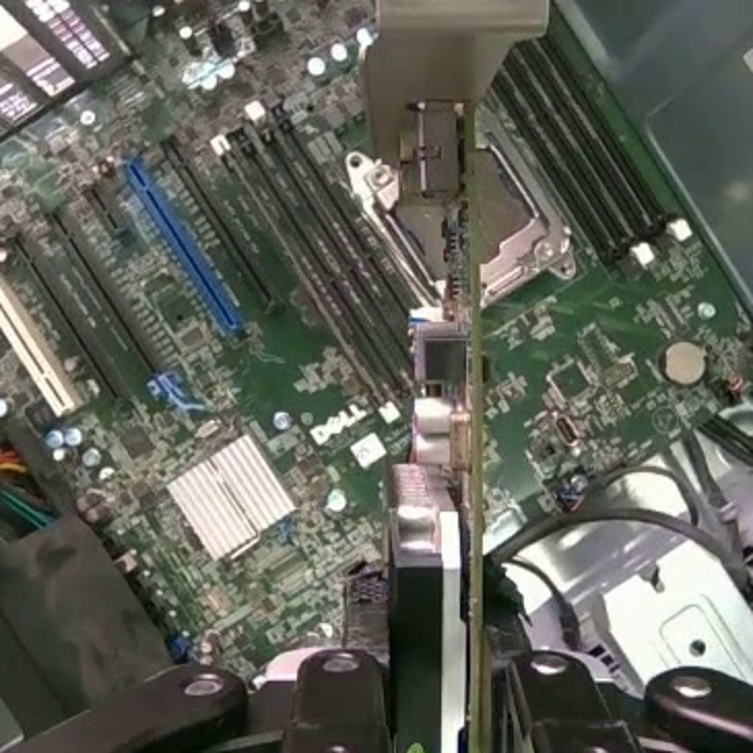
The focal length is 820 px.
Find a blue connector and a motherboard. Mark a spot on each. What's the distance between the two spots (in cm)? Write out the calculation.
Blue connector: at (223, 310), depth ≈ 36.7 cm
Motherboard: at (182, 275), depth ≈ 37.3 cm
Offset across the image ≈ 2.6 cm
Depth offset = 37.3 - 36.7 = 0.6 cm
Straight-line distance = √(offset across the image² + depth offset²) = √(2.6² + 0.6²) = 2.7 cm
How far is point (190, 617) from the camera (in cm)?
37.3
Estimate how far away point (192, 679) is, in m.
0.101
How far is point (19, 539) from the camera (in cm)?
29.6
